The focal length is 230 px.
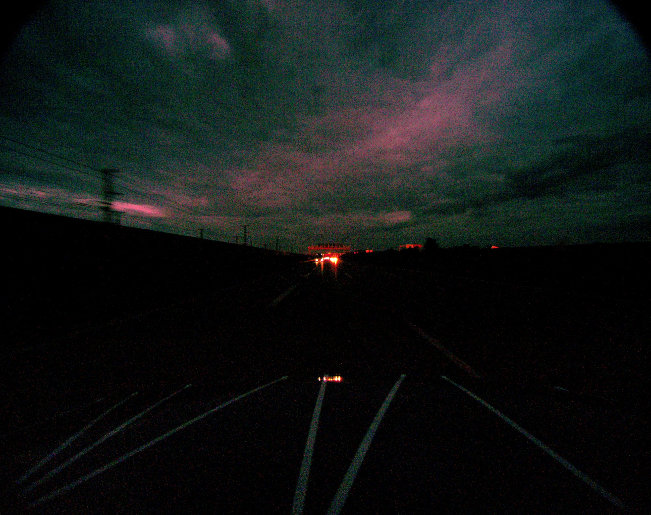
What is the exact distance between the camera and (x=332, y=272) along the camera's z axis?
24.7 meters

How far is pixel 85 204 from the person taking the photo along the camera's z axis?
29011 mm

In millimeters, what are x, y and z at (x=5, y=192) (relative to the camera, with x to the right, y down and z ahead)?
(-31817, -6682, 22656)

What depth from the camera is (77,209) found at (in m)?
31.6

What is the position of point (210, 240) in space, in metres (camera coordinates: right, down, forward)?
(-21.26, -3.65, 41.72)

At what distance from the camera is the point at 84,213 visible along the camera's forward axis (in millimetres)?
31499

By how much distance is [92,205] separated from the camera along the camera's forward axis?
31453mm

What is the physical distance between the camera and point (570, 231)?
34.1 metres

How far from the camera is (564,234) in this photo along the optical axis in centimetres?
3463

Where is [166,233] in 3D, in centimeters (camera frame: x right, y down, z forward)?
(-2122, -354, 3031)

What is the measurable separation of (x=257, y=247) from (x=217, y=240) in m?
25.6

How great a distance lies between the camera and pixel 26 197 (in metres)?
26.9

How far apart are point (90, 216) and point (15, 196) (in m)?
6.41

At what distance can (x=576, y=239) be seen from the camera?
34.0m
